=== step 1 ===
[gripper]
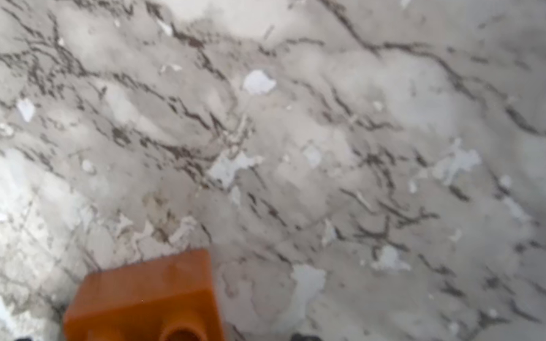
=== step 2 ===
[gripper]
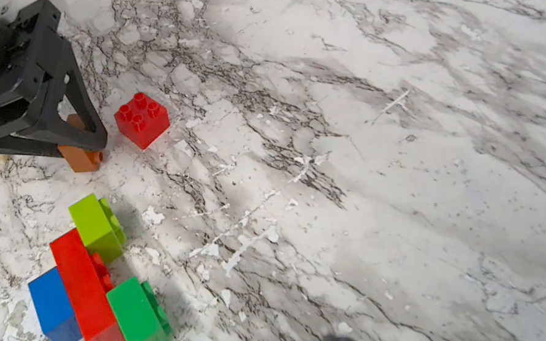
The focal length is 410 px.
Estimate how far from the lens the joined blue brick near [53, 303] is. 215 millimeters
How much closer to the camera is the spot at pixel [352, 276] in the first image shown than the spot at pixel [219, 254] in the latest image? 162 millimeters
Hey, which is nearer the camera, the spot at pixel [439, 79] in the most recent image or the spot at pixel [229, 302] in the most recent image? the spot at pixel [229, 302] in the most recent image
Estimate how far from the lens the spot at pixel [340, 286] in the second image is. 267 millimeters
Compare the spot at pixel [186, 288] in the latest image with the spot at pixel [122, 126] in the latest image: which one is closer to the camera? the spot at pixel [186, 288] in the latest image
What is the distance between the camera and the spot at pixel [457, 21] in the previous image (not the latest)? 104 millimeters
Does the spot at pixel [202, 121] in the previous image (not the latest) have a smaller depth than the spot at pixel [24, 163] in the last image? yes
